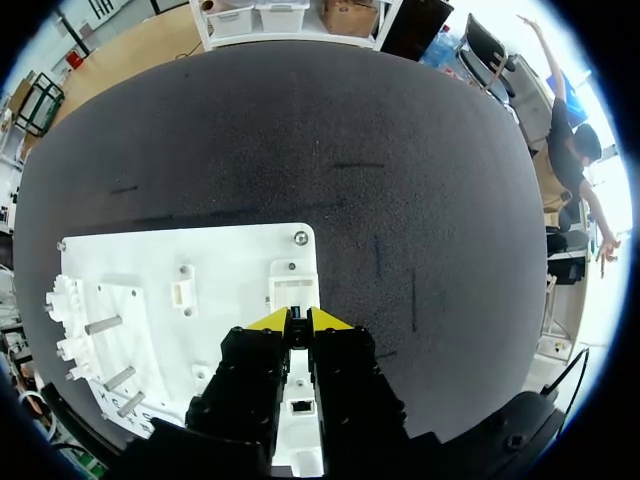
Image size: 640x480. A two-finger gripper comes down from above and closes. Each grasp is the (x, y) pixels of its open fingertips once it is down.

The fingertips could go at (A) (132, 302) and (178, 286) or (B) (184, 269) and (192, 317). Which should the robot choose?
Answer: B

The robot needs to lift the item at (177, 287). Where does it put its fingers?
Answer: [[166, 291], [203, 294]]

